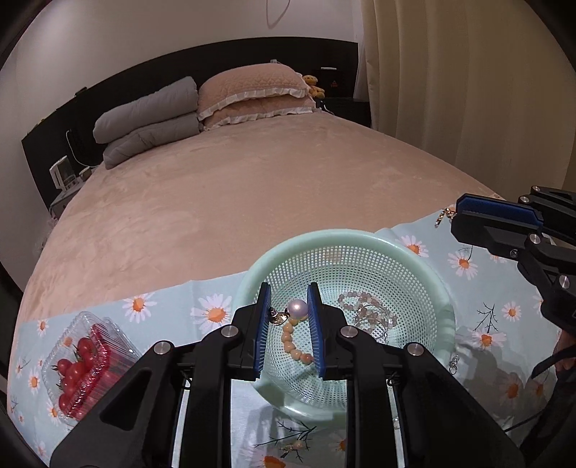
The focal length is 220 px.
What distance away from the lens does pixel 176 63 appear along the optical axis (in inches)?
40.30

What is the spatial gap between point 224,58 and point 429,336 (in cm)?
173.1

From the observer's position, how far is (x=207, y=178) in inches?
22.07

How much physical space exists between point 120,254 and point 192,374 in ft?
1.391

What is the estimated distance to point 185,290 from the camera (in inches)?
10.92

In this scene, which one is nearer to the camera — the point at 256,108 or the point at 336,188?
the point at 336,188

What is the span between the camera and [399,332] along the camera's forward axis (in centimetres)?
22.4

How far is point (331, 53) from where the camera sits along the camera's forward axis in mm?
1339

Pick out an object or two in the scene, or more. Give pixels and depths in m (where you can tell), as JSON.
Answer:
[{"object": "small silver clasp", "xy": [454, 364], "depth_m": 0.177}, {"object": "folded grey blanket", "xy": [148, 119], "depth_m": 0.882}, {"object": "pale bead bracelet", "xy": [367, 310]}, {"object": "peach bead bracelet", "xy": [293, 342]}, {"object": "cloth", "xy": [173, 306], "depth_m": 0.260}, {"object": "pearl earring", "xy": [296, 309], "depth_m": 0.116}]

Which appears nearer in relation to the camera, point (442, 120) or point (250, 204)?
point (250, 204)

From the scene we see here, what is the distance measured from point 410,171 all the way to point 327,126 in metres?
0.503

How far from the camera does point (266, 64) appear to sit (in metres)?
1.097

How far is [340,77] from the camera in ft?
4.839

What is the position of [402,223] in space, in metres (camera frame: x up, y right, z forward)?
(0.019, 0.205, 0.359)

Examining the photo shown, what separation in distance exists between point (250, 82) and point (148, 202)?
3.113 feet

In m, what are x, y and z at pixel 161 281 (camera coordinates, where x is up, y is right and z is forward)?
(-0.073, -0.193, 0.297)

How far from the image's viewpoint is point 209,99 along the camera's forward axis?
3.369ft

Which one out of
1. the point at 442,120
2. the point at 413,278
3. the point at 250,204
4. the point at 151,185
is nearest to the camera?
the point at 413,278
